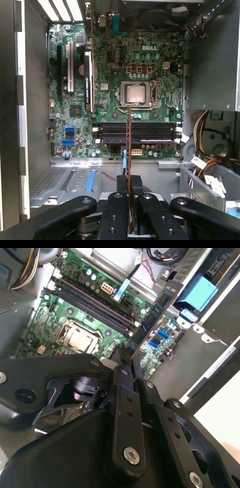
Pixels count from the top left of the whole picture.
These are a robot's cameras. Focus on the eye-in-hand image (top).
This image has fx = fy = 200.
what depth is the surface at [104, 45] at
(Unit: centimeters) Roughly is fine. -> 36 cm
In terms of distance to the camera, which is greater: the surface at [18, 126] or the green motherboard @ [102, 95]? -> The green motherboard @ [102, 95]
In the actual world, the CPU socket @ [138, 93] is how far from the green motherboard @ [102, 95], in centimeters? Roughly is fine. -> 7 cm
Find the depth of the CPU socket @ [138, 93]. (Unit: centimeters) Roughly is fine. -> 36 cm
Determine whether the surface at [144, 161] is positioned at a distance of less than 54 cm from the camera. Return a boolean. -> True
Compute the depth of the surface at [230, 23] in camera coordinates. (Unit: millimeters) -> 239 mm
